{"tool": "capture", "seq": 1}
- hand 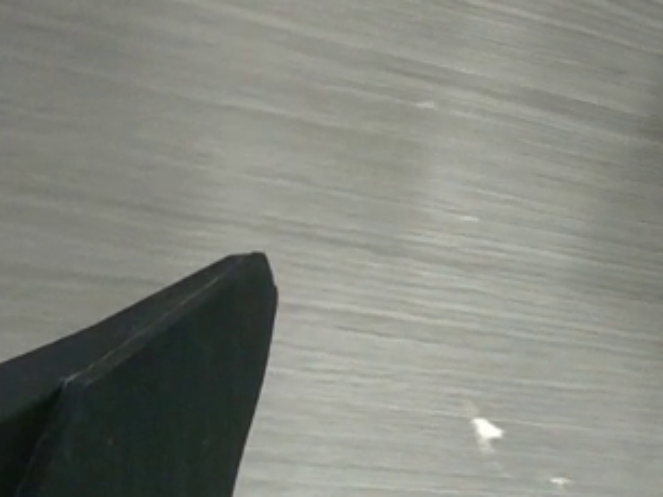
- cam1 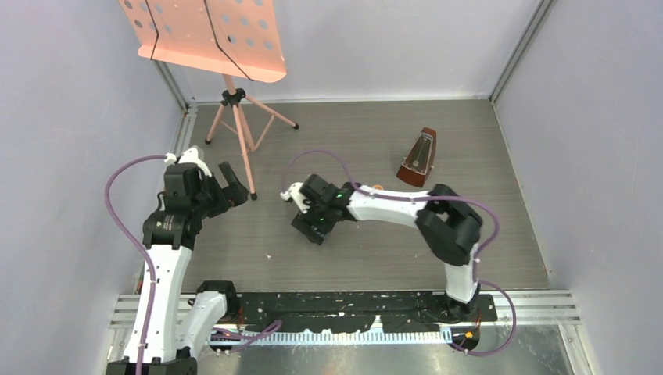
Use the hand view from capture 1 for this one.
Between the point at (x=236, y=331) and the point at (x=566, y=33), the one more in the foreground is the point at (x=236, y=331).
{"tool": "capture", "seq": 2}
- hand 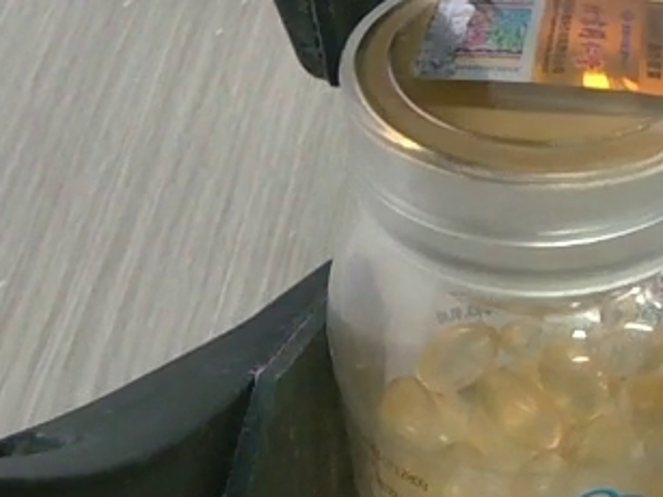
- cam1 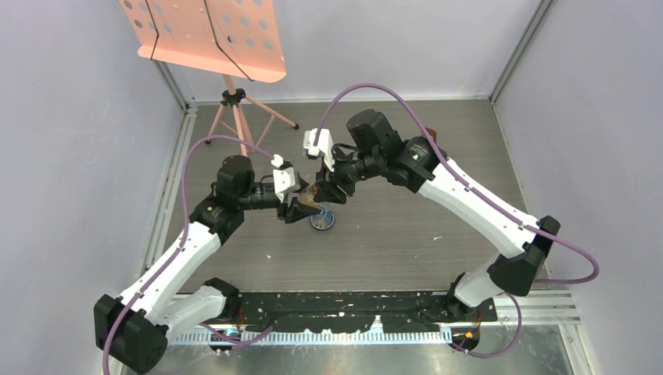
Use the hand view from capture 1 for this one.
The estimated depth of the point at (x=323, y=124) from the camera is 343 millimetres.
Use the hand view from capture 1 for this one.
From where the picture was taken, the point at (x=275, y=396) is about 356 millimetres away.
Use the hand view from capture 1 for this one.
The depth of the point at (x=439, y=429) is 365 millimetres.
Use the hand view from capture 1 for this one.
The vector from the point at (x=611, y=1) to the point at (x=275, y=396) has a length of 195 millimetres.
